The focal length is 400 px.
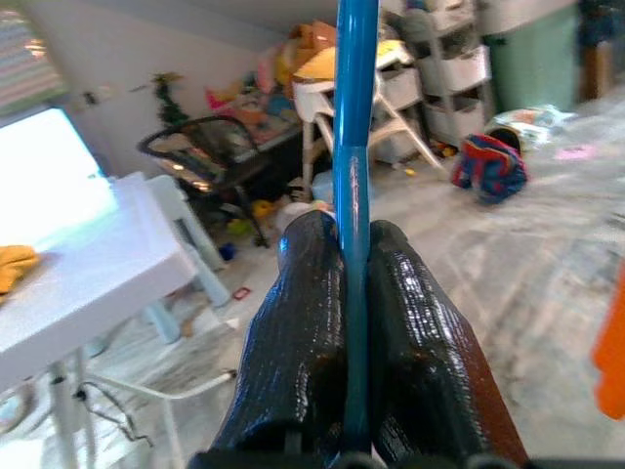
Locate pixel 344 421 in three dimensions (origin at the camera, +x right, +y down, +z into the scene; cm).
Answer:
(0.5, 3.2, 6.6)

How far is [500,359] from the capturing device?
103.6cm

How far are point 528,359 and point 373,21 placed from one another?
112.8 centimetres

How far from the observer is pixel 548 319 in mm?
1084

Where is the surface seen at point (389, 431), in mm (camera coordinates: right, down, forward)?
(12, 32, 63)

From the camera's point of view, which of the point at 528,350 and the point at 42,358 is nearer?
the point at 42,358

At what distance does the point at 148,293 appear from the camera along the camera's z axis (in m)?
0.486

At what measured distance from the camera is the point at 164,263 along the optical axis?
483mm

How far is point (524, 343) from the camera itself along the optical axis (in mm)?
1049

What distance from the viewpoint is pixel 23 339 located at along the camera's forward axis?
42.7 centimetres

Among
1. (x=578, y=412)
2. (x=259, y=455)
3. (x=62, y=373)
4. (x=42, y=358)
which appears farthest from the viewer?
(x=578, y=412)

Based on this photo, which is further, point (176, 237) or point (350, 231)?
point (176, 237)

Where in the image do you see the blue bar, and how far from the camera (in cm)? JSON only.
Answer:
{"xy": [354, 98], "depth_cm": 9.5}

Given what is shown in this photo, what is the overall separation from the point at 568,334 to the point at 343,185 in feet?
3.863

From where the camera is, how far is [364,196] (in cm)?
9.6

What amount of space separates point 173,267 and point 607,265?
1.260 m

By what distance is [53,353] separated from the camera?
447 mm

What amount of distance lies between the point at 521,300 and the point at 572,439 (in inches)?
16.88
